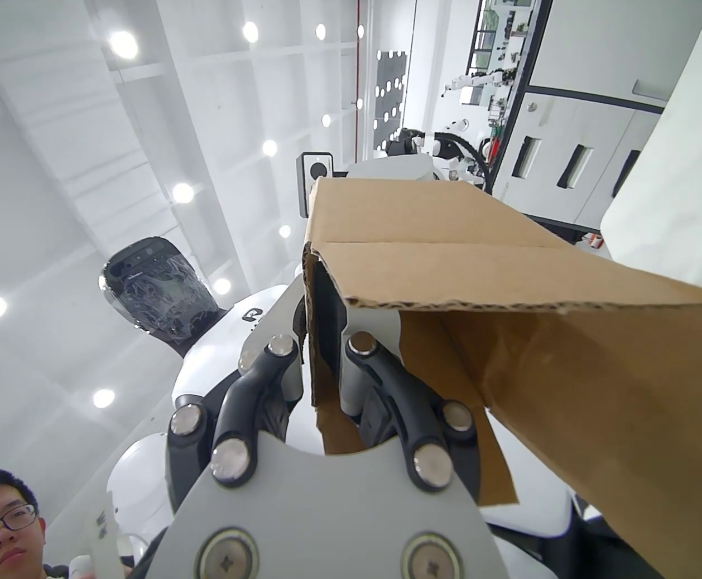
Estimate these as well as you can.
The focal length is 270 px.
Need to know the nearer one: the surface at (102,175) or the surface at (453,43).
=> the surface at (102,175)
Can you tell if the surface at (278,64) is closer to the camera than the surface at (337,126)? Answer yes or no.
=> yes
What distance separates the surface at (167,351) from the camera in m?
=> 3.79 metres
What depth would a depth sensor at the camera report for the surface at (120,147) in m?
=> 2.78 metres
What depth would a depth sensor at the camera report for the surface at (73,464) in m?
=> 2.98 metres
